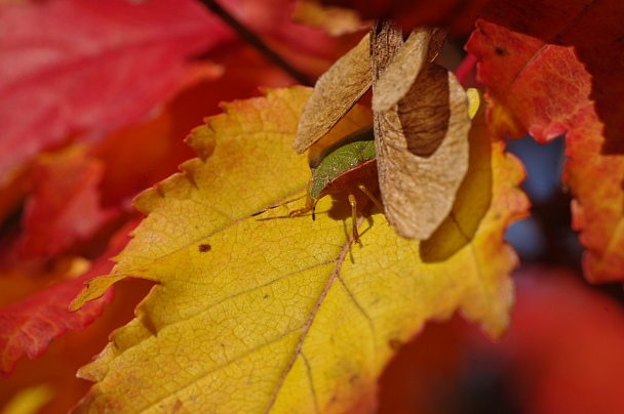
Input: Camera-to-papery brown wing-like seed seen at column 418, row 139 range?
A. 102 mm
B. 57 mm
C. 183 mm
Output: A
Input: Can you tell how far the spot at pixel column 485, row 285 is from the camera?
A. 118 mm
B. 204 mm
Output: A
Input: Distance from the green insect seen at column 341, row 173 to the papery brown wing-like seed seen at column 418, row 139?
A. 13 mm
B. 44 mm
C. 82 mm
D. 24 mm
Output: A
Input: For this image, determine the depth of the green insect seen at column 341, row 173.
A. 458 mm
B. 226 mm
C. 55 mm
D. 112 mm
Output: D
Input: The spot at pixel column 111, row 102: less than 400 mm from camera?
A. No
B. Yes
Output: B
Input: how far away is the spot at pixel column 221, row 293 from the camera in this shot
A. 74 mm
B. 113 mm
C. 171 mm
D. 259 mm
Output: B
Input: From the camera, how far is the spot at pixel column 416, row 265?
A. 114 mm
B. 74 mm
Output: A
